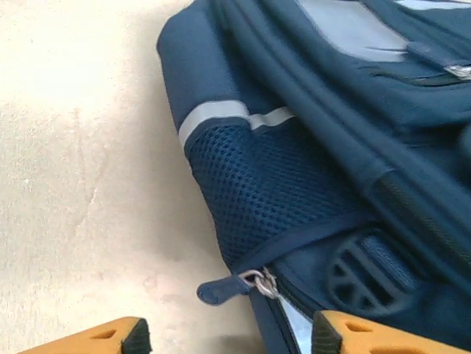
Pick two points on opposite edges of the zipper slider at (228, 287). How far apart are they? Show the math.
Physical span: about 3.8 cm
Edges: (197, 292), (275, 282)
Span in the image = sqrt((275 - 197)^2 + (292 - 282)^2) = 79 px
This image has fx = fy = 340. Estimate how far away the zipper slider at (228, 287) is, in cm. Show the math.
Distance = focal length * physical span / span in the image = 340 * 3.8 / 79 = 16.4 cm
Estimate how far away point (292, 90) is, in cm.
16.8
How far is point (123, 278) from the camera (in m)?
0.190
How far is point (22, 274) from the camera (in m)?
0.172
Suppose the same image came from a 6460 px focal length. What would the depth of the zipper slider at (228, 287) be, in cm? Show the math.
Distance = focal length * physical span / span in the image = 6460 * 3.8 / 79 = 310.7 cm
